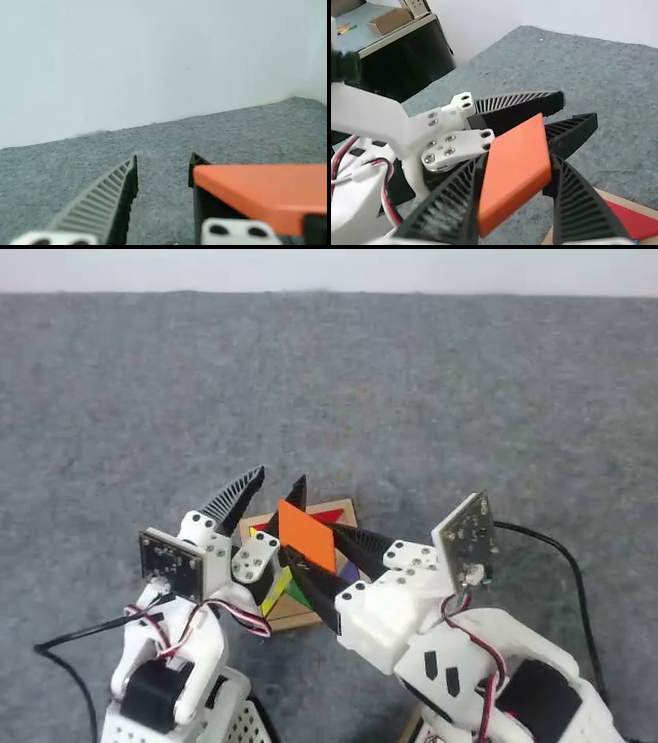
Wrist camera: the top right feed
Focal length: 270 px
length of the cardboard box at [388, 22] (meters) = 0.202
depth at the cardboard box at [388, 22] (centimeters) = 131.9
